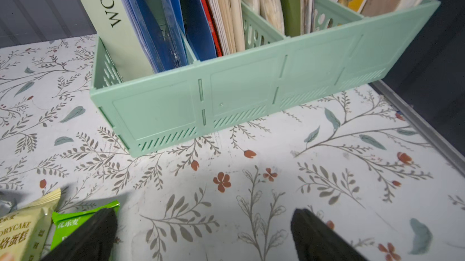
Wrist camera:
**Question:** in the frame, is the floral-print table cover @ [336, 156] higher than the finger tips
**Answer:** Yes

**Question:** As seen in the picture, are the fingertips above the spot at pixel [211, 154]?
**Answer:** No

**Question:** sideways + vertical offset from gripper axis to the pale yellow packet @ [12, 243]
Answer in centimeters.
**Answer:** 15.0 centimeters left, then 6.3 centimeters down

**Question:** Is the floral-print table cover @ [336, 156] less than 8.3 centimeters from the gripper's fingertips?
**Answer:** No

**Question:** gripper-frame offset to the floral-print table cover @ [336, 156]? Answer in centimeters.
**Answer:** 13.2 centimeters right, then 3.7 centimeters down, then 9.0 centimeters forward

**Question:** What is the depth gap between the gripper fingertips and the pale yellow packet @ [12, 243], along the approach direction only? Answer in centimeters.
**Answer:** 2.4 centimeters

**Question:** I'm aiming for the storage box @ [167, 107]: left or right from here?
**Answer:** Left

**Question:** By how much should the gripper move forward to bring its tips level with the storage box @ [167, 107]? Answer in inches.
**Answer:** 3.6 inches

